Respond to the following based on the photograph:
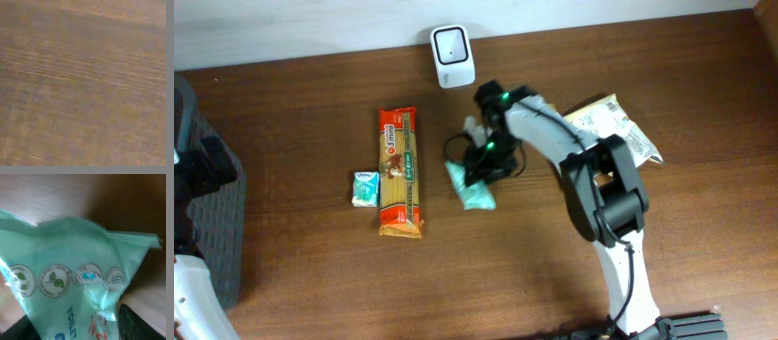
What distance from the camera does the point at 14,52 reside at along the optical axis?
1.533 feet

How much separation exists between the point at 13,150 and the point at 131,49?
0.670ft

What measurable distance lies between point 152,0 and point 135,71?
11.7 centimetres

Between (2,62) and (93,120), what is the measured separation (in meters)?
0.138

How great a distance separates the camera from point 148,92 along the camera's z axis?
0.469 meters

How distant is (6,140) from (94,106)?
0.116 meters

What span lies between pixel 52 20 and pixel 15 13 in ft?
0.177

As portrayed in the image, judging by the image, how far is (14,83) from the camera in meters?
0.451

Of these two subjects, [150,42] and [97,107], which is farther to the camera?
[150,42]

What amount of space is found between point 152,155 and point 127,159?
2.8 centimetres

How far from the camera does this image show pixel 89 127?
44.3 cm

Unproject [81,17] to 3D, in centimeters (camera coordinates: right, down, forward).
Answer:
(-0.2, -9.2, 50.1)

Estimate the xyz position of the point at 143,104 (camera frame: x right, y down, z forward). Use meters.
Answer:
(0.070, 0.025, 0.462)

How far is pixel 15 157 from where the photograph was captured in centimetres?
41.6

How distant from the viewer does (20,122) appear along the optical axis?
0.433 m

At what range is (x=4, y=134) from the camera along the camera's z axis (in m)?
0.425

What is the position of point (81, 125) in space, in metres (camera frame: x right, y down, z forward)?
(-0.004, 0.051, 0.442)

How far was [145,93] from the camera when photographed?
1.534ft

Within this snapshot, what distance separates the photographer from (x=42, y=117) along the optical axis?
43.9cm
